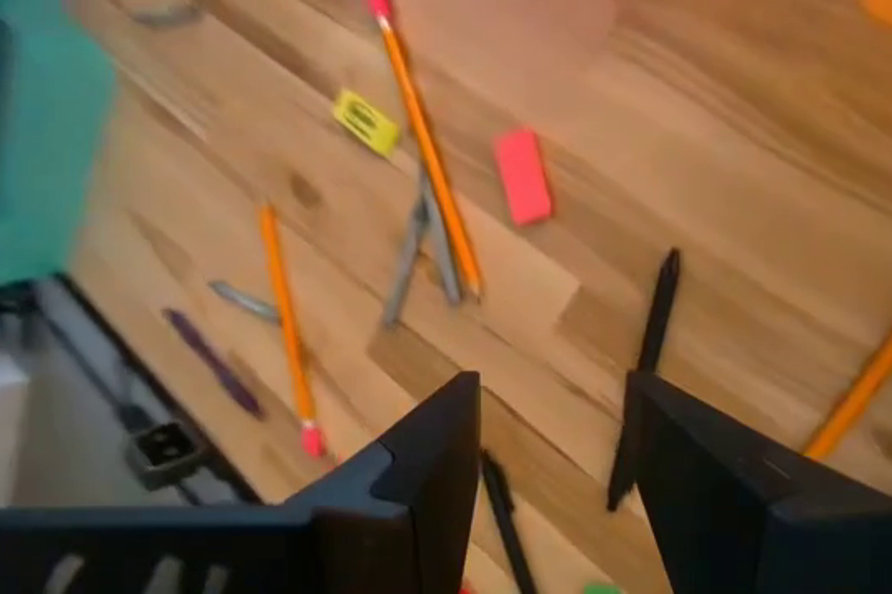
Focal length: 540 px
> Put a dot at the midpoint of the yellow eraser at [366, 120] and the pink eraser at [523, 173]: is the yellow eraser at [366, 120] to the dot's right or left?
left
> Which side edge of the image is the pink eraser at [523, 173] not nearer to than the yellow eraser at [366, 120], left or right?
left
